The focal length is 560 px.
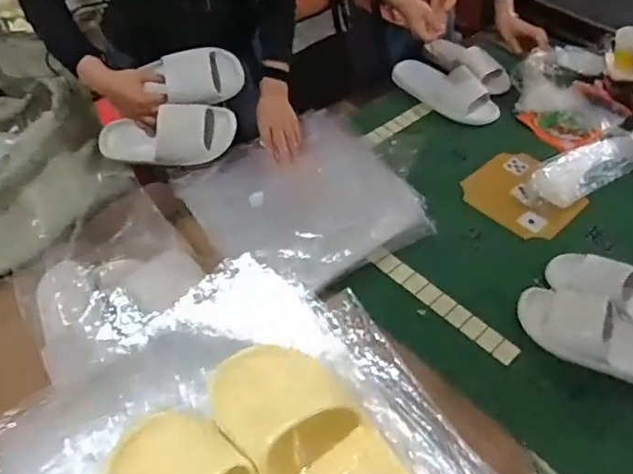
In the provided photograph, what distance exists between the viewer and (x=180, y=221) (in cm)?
117.4

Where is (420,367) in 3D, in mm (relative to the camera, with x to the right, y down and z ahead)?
(160, 196, 859)

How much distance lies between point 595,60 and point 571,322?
0.941 metres

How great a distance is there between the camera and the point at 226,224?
1.061 m

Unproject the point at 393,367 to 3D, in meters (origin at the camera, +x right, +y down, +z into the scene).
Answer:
(0.080, 0.132, 0.582)

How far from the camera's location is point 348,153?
3.851 feet

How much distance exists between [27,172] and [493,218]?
0.904m

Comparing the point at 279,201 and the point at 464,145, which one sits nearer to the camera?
the point at 279,201

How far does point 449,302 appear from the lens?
3.161 feet

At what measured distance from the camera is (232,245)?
41.33 inches

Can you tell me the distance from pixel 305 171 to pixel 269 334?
22.77 inches

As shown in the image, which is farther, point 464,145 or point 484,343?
point 464,145

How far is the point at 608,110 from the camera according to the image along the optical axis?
132.0 centimetres

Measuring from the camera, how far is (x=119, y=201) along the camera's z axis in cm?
112.9

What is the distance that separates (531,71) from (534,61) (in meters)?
0.074

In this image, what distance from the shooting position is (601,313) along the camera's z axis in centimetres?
84.0

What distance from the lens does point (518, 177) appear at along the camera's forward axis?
1183mm

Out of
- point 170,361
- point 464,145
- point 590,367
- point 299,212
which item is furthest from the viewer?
point 464,145

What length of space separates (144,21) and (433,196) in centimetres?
71.3

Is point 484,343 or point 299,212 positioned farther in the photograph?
point 299,212

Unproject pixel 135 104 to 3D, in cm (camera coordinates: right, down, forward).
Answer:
(-34.4, -25.6, 110.8)

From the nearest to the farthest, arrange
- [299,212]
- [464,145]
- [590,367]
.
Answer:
[590,367] < [299,212] < [464,145]

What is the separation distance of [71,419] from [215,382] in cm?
13.5
